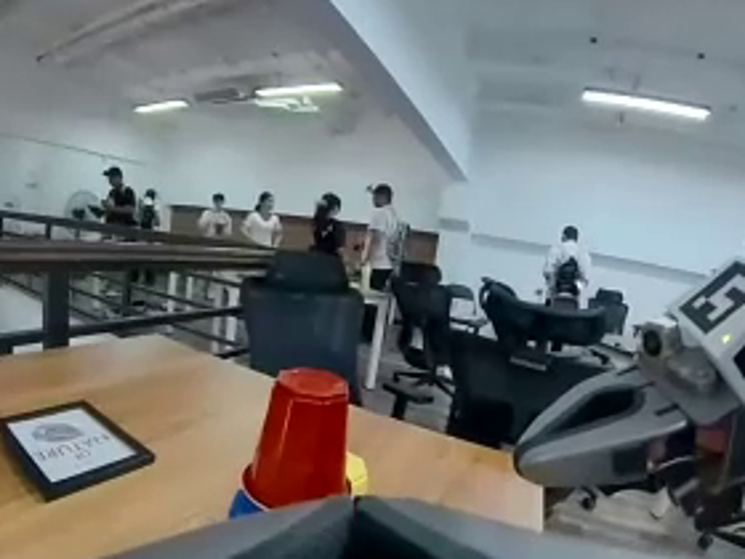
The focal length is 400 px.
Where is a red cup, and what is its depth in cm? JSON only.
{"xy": [299, 461], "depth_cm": 22.3}
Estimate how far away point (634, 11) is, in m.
2.46
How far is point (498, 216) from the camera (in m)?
4.52
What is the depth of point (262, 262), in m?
1.54
